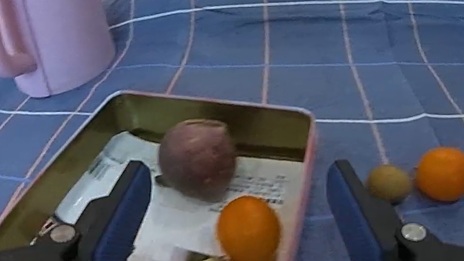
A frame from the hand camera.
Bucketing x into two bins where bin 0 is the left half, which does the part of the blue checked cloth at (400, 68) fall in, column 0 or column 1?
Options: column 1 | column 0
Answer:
column 1
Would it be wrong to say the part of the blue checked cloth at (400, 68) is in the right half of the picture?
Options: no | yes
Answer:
no
